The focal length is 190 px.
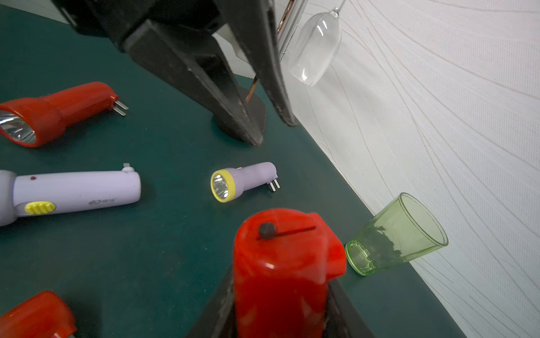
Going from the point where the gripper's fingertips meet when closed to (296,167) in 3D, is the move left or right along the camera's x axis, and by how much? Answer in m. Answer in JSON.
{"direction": "right", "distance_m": 0.058}

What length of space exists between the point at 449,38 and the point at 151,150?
591 mm

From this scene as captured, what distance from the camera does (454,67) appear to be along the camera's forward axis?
378 millimetres

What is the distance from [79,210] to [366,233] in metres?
0.39

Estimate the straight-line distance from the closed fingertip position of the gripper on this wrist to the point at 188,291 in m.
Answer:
0.16

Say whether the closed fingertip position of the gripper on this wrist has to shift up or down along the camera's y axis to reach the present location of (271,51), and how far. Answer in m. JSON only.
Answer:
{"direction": "up", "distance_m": 0.103}

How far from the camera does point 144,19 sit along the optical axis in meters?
0.08

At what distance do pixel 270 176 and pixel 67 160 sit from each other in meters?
0.27

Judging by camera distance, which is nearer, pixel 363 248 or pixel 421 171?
pixel 363 248

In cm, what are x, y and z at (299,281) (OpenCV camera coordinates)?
(0.9, 3.7, 6.6)

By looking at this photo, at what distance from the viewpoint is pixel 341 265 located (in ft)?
0.25

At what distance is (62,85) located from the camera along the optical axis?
0.29m

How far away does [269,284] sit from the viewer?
0.212 ft

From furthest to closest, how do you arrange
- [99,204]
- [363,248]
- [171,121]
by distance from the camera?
1. [171,121]
2. [363,248]
3. [99,204]

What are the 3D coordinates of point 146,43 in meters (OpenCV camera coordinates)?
(-0.059, -0.053, 0.087)

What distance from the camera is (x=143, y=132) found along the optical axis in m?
0.31

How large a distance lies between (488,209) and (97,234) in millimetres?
622

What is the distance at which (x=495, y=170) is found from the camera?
1.161 feet

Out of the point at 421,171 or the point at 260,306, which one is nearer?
the point at 260,306

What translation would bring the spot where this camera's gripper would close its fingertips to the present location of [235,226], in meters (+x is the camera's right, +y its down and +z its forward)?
(-0.059, 0.034, 0.191)

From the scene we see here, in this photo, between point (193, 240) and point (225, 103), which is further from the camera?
point (193, 240)

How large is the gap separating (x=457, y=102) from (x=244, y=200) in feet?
1.50

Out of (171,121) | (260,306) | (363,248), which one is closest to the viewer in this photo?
(260,306)

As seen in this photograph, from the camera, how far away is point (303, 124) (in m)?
0.64

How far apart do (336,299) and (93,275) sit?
0.730 ft

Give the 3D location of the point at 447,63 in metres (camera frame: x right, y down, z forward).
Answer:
(0.354, -0.195, 0.385)

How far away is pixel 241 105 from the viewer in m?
0.11
